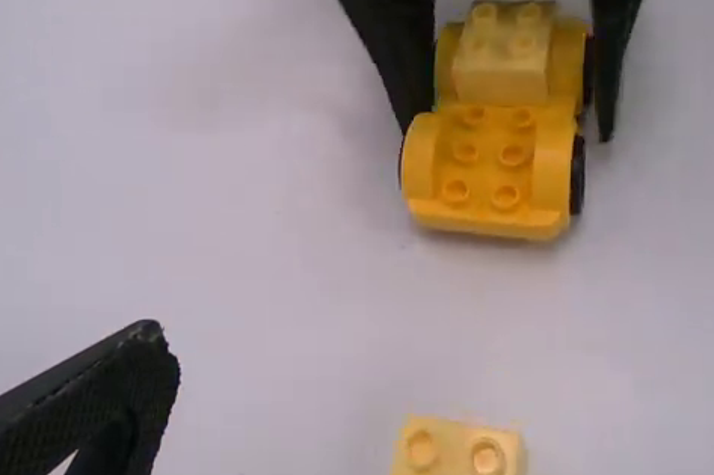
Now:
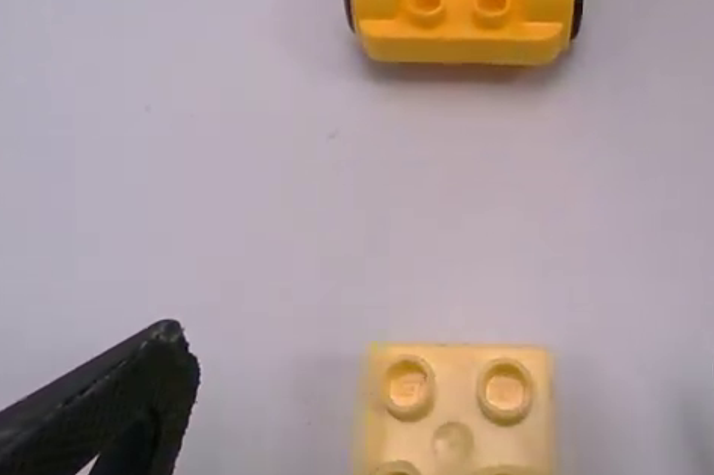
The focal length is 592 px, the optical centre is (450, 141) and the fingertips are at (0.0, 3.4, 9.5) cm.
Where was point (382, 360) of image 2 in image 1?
[406, 430]
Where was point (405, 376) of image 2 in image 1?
[420, 442]
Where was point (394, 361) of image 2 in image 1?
[413, 431]
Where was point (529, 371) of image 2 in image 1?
[501, 447]
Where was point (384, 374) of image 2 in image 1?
[407, 439]
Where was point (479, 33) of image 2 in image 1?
[495, 217]
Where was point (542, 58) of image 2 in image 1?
[546, 235]
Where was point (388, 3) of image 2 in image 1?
[427, 188]
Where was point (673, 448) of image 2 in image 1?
out of view
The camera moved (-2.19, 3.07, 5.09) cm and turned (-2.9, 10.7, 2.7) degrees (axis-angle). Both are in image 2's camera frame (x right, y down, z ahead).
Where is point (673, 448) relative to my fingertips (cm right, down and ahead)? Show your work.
Match in image 1: out of view, so can't triangulate
Depth by eye ≈ 11.0 cm
Right of the camera = (x - centre x) · depth / focal length = (673 - 450) · 11.0 / 592 = 4.1 cm
Down from the camera = (y - centre y) · depth / focal length = (448 - 141) · 11.0 / 592 = 5.7 cm
Offset = (right, down, depth) - fingertips = (4.1, 5.7, 11.0) - (0.0, 3.4, 9.5) = (4.1, 2.3, 1.5) cm
Would the fingertips close on that exact spot? no
